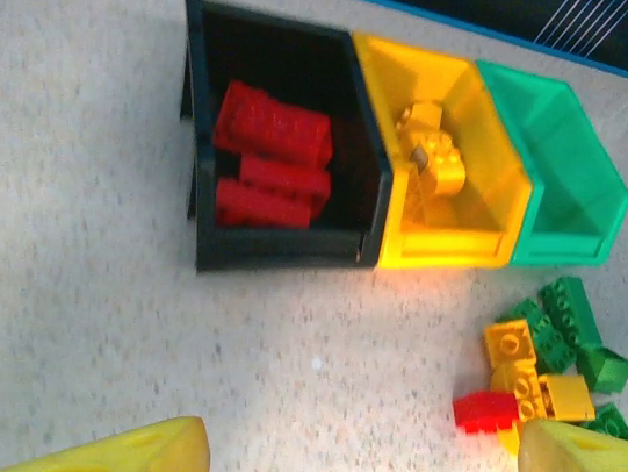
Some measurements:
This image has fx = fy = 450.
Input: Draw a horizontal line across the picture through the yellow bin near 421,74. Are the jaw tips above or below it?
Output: below
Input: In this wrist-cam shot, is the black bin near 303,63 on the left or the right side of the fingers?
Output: left
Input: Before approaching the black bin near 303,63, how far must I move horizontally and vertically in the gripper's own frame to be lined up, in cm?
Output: left: 4.8, up: 6.2
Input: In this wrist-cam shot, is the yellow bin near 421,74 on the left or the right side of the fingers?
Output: right
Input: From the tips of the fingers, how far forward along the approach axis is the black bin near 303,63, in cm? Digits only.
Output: 32.1
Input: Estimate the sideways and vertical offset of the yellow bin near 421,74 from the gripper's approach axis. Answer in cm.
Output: right: 4.9, up: 5.2
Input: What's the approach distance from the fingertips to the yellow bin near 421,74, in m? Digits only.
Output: 0.359
